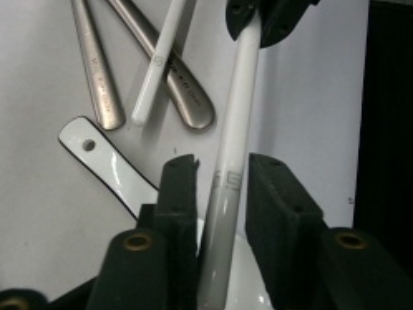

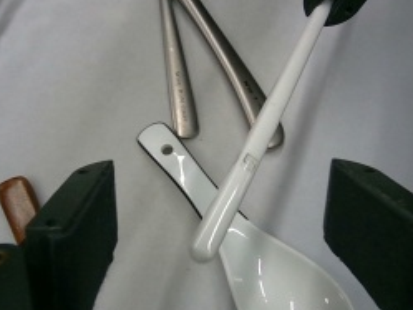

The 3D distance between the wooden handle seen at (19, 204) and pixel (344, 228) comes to 143 mm.
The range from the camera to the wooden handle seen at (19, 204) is 165 mm.
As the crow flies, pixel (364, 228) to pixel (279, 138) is 103 mm.
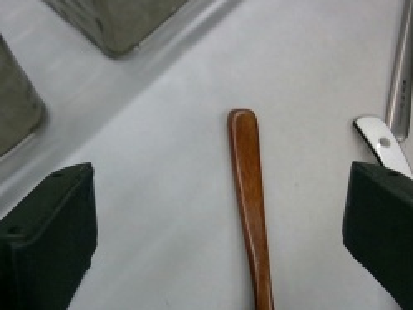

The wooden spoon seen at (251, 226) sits 177 mm from the camera.
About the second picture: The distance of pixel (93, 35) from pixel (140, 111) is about 57 mm.
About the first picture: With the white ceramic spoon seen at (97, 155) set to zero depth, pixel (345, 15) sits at 45 mm.
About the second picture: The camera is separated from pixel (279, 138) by 186 mm.
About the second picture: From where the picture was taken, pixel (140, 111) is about 192 mm away.
